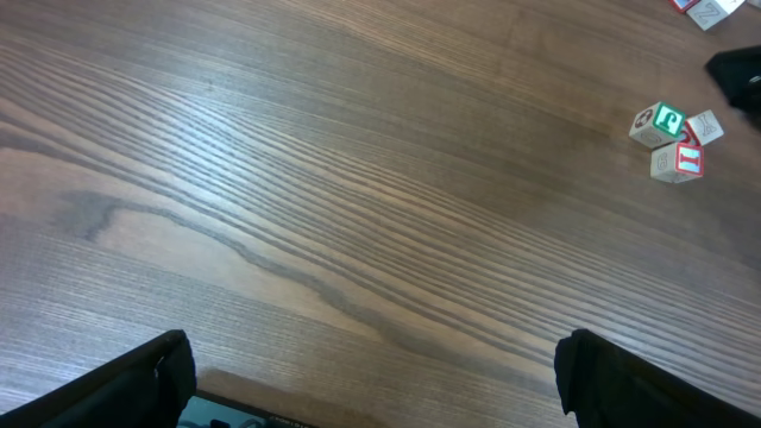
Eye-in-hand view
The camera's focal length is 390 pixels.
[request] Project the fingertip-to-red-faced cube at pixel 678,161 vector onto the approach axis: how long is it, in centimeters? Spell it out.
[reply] Twenty-eight centimetres
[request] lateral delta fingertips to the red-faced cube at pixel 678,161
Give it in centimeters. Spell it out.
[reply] Twenty-eight centimetres right
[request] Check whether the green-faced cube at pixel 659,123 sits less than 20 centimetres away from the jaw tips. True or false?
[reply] False
